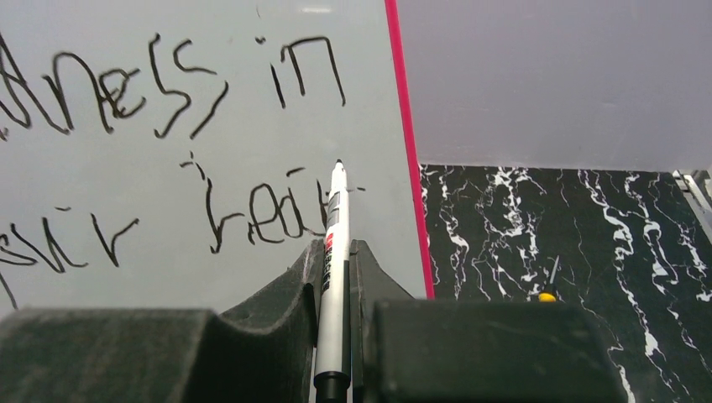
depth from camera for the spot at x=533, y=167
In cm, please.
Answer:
61.6
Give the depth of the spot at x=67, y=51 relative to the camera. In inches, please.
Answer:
6.8
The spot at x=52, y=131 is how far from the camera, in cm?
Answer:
18.8
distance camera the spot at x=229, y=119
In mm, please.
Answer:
194
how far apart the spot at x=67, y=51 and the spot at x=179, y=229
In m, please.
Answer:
0.105
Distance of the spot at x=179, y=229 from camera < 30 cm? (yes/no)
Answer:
Yes.
